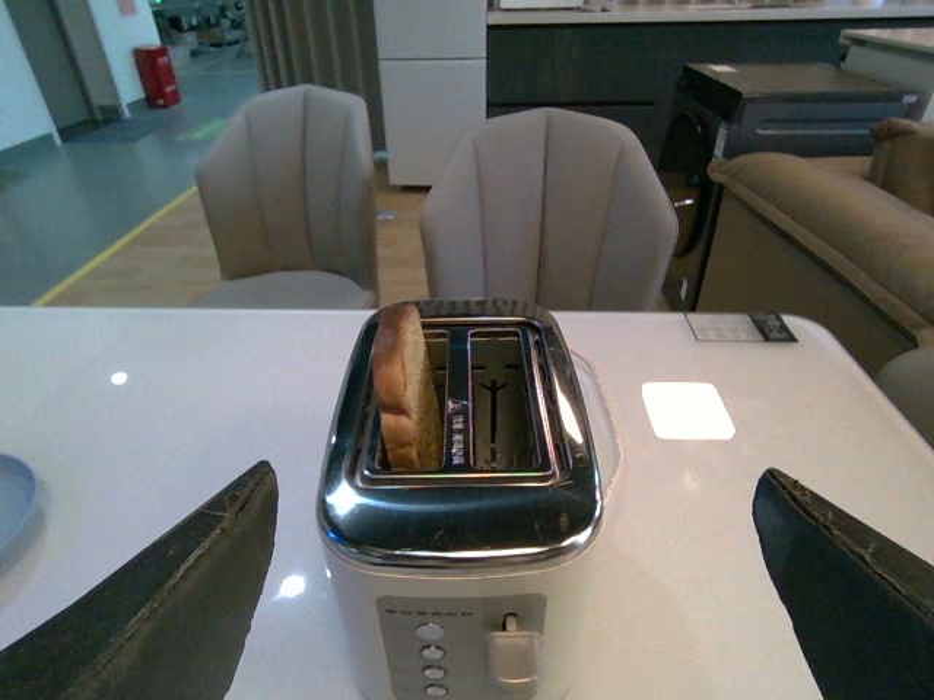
How far do I need to slide sideways to line up with the toaster seen at (460, 496) (inches)?
Left by 0.5 inches

By how much should the gripper move forward to bring its tips level with the toaster seen at (460, 496)?
Options: 38.5 inches | 5.7 inches | 20.4 inches | 10.8 inches
5.7 inches

